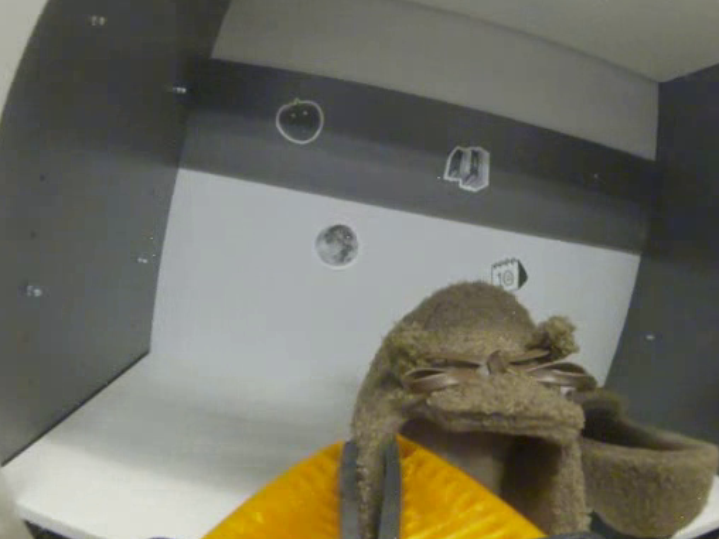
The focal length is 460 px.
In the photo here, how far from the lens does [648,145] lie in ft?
1.44

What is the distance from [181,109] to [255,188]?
4.18 inches

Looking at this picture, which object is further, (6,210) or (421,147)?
(421,147)

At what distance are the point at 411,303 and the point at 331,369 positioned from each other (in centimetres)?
11.1

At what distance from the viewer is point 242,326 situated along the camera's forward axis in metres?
0.43

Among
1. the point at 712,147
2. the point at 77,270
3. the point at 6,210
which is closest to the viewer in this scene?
the point at 6,210

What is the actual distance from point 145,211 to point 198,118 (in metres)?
0.11

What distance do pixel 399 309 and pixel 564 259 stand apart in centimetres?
18.9

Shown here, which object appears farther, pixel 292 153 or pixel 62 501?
pixel 292 153

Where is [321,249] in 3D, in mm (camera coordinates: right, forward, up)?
(-35, 422, 21)

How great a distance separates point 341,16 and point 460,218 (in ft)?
0.83

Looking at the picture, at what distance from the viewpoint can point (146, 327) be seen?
407 mm

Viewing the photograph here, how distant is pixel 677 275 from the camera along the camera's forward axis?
1.325ft

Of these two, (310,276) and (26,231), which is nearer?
(26,231)

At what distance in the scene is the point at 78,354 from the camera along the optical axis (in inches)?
10.96

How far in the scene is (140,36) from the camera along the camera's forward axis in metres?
0.23

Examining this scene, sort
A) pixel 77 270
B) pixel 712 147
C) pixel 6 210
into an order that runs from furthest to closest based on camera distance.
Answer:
pixel 712 147, pixel 77 270, pixel 6 210

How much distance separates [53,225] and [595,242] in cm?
49.7

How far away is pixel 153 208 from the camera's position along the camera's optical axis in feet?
1.17

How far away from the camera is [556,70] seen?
15.96 inches

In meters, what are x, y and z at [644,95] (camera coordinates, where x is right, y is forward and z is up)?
(0.346, 0.428, 0.223)

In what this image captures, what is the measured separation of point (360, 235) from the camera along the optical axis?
423 mm

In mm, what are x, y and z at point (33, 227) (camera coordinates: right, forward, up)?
(-169, 190, 19)
